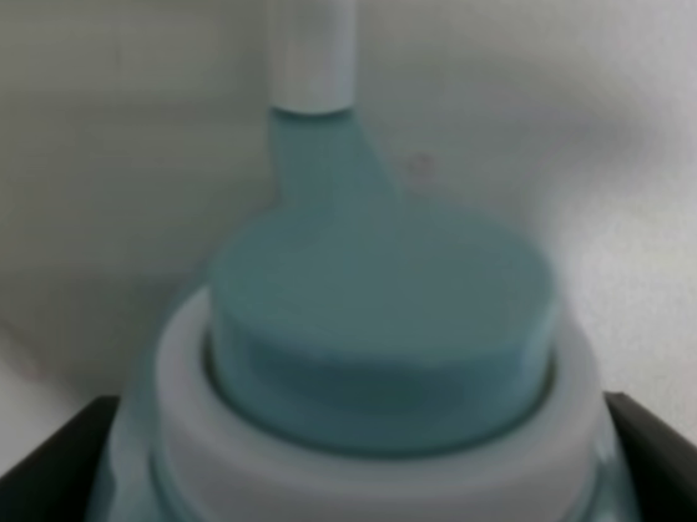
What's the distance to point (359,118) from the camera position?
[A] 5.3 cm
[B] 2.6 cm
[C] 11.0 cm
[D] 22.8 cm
[C]
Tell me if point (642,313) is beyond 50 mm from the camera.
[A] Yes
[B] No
[A]
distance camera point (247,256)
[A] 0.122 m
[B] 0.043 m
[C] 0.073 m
[A]
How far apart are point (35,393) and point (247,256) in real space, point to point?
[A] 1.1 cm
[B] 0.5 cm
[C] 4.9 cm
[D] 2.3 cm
[C]
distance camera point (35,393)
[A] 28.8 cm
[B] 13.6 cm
[B]
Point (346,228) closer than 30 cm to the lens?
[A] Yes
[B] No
[A]
